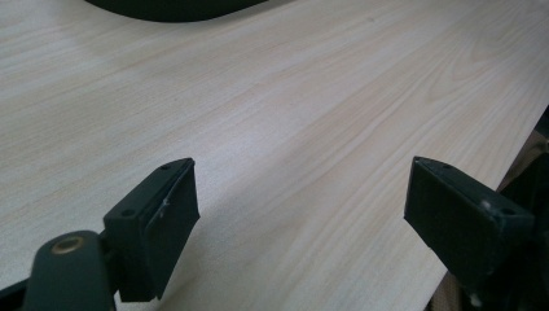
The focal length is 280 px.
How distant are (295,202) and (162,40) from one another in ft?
0.40

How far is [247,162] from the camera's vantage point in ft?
0.48

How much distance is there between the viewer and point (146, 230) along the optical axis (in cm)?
6.5

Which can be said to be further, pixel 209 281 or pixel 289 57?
pixel 289 57

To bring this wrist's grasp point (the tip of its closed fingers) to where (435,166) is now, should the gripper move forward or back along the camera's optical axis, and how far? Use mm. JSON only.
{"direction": "back", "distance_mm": 27}

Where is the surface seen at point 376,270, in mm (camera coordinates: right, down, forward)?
(51, 57, 139)

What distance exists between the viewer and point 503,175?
0.19 m

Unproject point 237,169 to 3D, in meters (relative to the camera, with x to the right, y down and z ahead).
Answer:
(-0.019, 0.007, 0.143)

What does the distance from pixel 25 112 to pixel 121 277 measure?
4.34 inches

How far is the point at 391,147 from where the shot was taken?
6.93 inches

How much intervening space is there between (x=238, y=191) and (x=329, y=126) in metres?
0.07

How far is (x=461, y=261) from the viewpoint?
0.07 meters

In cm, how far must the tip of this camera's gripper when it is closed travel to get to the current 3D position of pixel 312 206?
3.8

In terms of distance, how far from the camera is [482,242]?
6.5 cm

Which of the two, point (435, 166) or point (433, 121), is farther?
point (433, 121)

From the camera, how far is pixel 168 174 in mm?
84

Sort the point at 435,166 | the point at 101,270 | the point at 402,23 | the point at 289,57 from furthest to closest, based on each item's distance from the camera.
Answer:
the point at 402,23 → the point at 289,57 → the point at 435,166 → the point at 101,270

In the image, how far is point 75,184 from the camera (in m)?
0.12

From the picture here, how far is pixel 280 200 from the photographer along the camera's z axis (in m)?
0.14

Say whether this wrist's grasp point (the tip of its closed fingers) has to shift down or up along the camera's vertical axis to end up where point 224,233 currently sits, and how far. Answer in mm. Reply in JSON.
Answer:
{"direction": "down", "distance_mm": 28}

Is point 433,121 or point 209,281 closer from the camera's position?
point 209,281

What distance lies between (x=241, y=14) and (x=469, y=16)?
238 mm

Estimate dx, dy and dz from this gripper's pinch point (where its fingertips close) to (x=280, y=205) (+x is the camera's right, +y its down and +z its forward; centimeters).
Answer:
(-0.7, 1.7, 2.7)

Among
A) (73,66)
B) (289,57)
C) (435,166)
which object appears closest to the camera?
(435,166)

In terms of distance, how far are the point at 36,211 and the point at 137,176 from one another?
3.9 cm

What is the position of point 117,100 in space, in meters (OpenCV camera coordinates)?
(-0.080, -0.028, 0.141)

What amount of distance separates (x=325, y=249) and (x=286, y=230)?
0.84 inches
